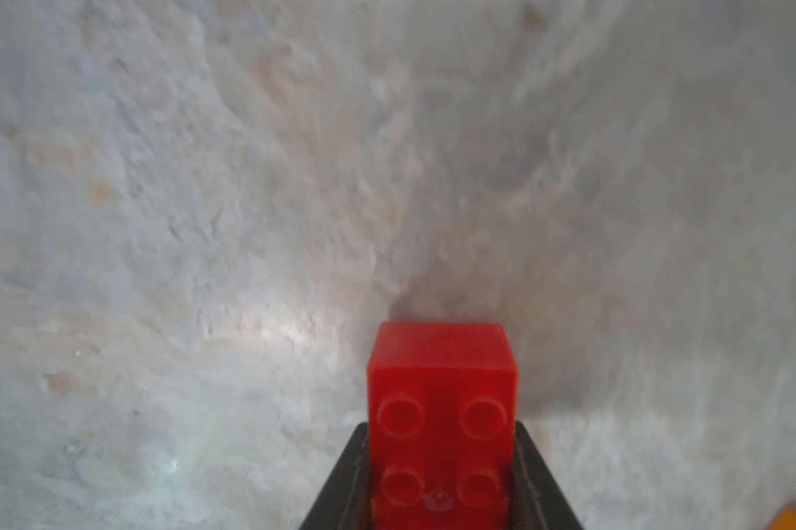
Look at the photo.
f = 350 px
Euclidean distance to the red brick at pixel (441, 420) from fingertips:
2.7 centimetres
